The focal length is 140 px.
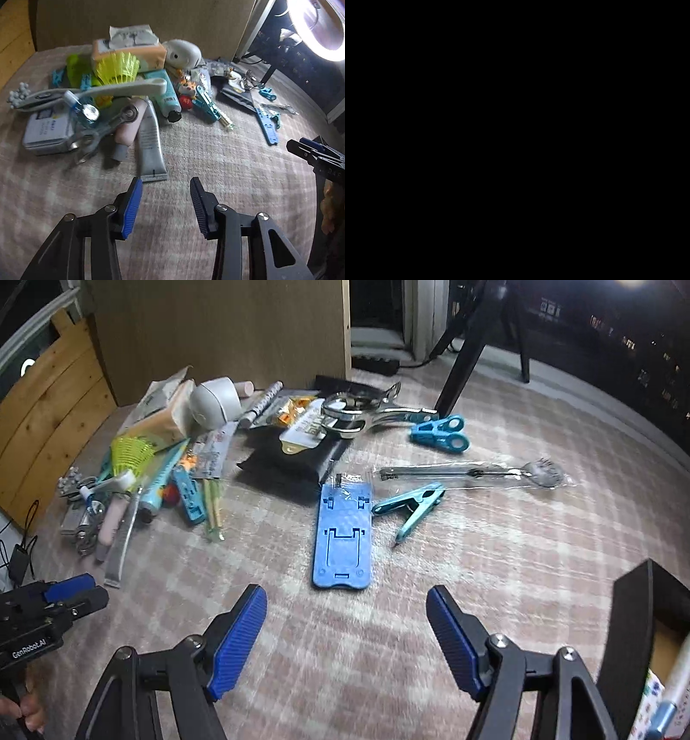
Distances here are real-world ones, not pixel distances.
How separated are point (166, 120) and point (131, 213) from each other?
12.5cm

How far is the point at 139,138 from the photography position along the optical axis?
0.509ft

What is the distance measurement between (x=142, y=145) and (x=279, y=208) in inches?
8.75

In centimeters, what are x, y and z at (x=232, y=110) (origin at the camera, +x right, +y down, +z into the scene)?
(10.2, -5.0, 22.4)

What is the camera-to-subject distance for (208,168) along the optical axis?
162 mm

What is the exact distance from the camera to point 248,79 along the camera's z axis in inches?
10.58

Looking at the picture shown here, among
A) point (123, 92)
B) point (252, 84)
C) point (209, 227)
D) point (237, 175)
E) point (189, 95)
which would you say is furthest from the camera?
point (252, 84)

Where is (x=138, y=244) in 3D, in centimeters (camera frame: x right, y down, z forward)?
(-3.1, 9.9, 10.6)

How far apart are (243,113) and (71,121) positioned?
0.848 ft

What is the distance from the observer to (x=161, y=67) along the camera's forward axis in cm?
21.0

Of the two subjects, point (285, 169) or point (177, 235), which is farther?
point (285, 169)

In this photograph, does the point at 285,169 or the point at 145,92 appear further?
the point at 285,169

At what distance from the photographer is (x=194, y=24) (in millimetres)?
228

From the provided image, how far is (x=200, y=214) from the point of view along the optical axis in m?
0.078

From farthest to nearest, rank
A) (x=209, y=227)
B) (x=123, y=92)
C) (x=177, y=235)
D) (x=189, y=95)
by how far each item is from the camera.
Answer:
(x=189, y=95) → (x=123, y=92) → (x=177, y=235) → (x=209, y=227)

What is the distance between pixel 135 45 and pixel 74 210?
225 mm

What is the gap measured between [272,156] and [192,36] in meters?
0.287

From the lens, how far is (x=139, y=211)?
12.3 centimetres

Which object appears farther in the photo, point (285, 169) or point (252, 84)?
point (252, 84)

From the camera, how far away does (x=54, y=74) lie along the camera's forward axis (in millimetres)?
164

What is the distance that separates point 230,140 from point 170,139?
87 millimetres

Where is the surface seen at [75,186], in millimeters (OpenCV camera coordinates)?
(-99, 47, 116)

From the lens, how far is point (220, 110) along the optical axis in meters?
0.206
